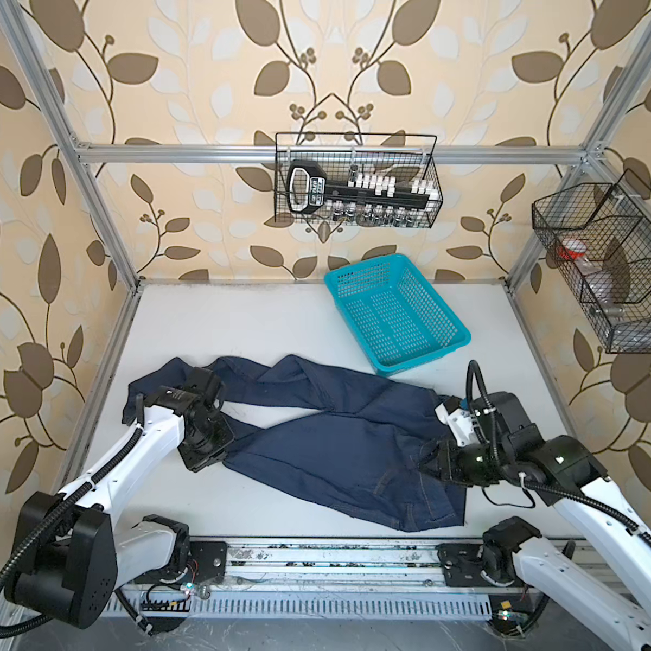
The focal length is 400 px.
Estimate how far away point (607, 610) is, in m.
0.515
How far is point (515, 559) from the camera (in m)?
0.633
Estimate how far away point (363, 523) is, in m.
0.805
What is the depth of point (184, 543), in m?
0.669
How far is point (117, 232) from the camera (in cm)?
113.5
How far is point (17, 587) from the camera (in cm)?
41.5
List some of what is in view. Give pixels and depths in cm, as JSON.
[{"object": "aluminium frame post", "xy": [12, 14], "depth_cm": 72.4}, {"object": "black handled tool in basket", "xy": [306, 181], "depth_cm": 84.2}, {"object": "aluminium frame back crossbar", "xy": [85, 155], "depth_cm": 93.1}]
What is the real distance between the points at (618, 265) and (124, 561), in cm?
101.8
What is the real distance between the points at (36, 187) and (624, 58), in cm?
122.5
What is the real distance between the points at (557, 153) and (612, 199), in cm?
16.9
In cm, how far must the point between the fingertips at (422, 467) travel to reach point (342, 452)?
18.0
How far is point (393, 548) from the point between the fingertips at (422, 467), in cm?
18.4
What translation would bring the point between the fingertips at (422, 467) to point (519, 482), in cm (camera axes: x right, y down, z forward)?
6.5, -5.7, -20.7
